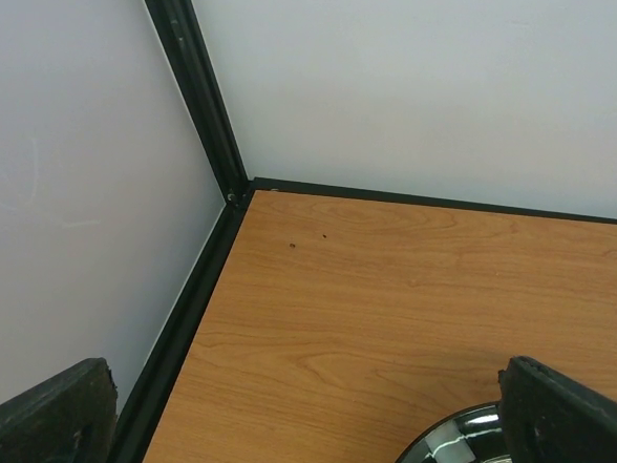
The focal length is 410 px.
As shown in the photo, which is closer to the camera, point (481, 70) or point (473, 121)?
point (481, 70)

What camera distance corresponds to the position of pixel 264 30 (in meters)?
0.38

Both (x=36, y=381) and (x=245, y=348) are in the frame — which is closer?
(x=36, y=381)

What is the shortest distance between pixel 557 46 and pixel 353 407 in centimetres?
33.3

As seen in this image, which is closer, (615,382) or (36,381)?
(36,381)

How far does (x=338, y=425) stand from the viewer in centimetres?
33.2

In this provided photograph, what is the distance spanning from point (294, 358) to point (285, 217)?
16.8 cm

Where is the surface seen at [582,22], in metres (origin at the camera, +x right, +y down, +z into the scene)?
(0.205, -0.156, 0.309)

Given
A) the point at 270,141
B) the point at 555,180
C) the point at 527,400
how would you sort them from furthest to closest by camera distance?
the point at 270,141 → the point at 555,180 → the point at 527,400

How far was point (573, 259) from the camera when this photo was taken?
0.40 m

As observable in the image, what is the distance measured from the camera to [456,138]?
0.42m

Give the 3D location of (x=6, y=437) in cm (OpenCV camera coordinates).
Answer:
(-4.7, 3.2, 6.2)

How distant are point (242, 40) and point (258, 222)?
19.2cm

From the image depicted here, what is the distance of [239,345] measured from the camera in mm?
383

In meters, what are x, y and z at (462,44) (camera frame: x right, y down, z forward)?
(0.128, -0.156, 0.344)

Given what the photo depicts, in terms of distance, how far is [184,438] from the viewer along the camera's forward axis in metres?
0.34

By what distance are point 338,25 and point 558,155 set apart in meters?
0.25

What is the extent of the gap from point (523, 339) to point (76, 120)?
40.8cm

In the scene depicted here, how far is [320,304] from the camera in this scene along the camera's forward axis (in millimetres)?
401

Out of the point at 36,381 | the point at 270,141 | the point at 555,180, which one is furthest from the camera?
the point at 270,141

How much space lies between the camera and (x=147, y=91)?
1.242 feet

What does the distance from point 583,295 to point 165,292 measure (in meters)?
0.42

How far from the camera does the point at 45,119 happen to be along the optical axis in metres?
0.28
